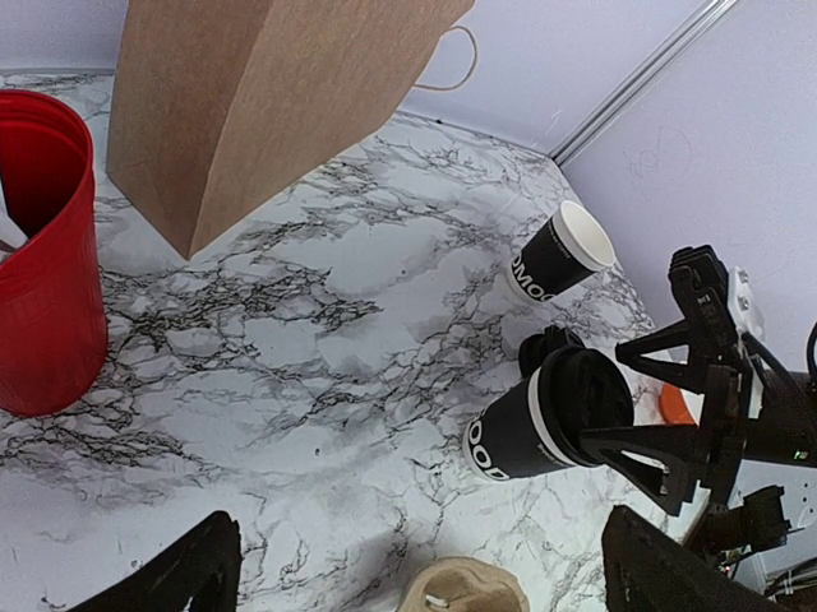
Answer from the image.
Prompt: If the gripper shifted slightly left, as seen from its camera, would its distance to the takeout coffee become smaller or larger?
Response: larger

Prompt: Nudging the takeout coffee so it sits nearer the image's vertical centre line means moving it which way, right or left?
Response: left

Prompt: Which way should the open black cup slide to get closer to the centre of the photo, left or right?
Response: left

